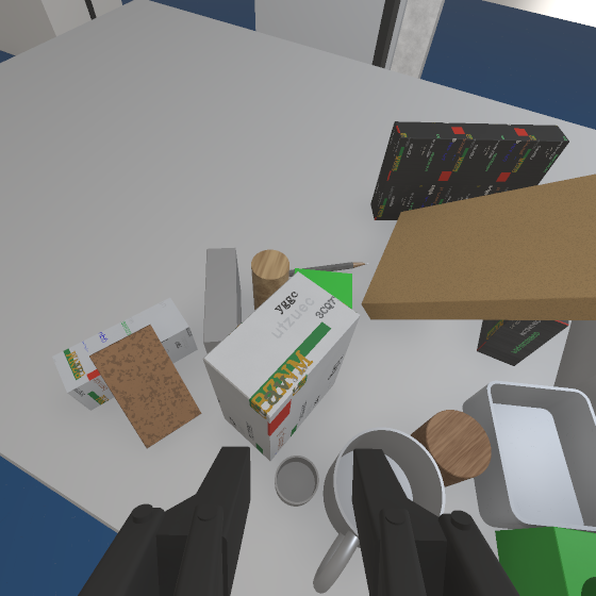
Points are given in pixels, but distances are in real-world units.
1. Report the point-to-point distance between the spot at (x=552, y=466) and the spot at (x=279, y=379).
28.1 cm
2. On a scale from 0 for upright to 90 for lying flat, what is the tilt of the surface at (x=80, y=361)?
90°
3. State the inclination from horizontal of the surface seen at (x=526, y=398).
90°
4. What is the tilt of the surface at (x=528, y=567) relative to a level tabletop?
90°
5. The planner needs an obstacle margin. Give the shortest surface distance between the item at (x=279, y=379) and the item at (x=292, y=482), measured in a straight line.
1.0 cm
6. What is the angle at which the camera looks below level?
56°
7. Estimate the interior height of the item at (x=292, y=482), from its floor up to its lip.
1.9 cm
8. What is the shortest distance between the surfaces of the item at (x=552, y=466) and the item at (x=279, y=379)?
12.6 cm
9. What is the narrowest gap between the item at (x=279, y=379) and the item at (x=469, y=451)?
8.2 cm
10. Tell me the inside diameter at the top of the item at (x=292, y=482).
3.3 cm
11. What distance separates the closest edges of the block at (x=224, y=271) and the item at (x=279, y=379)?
1.8 cm
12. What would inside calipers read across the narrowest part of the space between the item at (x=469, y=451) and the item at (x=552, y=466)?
1.1 cm
